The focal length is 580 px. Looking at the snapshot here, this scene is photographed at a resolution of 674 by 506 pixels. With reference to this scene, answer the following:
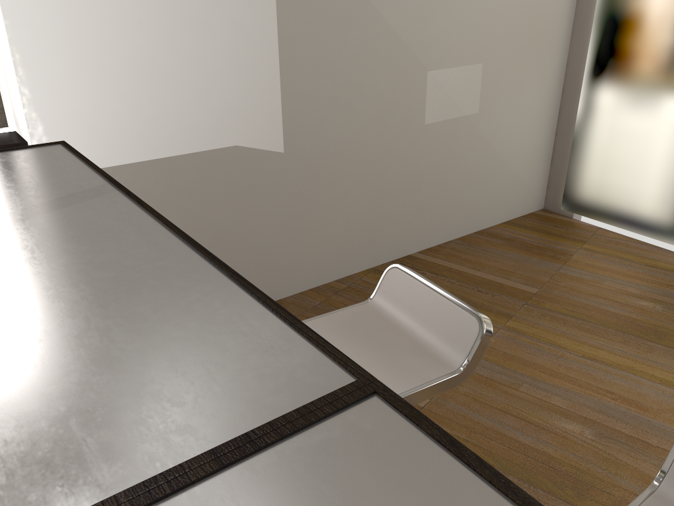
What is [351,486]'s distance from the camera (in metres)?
0.56

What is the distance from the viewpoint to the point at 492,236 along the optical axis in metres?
3.99

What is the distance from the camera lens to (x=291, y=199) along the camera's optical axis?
3.01 metres

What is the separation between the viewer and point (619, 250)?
12.4 feet

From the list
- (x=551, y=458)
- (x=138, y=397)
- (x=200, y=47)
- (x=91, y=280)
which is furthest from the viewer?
(x=200, y=47)

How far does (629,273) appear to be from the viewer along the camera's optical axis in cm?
348

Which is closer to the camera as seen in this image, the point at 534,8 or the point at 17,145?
the point at 17,145

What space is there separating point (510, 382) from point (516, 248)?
147cm

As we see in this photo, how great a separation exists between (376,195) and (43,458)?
287 centimetres

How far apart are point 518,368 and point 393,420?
2137mm

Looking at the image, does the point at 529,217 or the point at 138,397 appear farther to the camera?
the point at 529,217

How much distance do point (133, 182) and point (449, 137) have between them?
76.6 inches

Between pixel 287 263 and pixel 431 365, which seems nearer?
pixel 431 365

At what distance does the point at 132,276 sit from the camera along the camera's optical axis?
3.17 feet

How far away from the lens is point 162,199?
102 inches

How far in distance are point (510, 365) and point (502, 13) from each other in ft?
6.96

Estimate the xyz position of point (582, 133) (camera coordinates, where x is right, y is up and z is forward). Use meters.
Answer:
(1.70, 0.83, 4.05)

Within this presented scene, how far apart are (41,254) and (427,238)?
2.94 metres

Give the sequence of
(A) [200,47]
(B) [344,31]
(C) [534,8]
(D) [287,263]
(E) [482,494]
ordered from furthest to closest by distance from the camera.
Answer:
(C) [534,8], (D) [287,263], (B) [344,31], (A) [200,47], (E) [482,494]

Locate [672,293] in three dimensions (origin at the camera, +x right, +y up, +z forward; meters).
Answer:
(1.87, -0.23, 3.26)

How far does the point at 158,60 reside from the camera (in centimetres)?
237

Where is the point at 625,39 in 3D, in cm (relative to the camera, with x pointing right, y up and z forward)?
(181, 133, 365)

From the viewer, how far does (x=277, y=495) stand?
556 mm
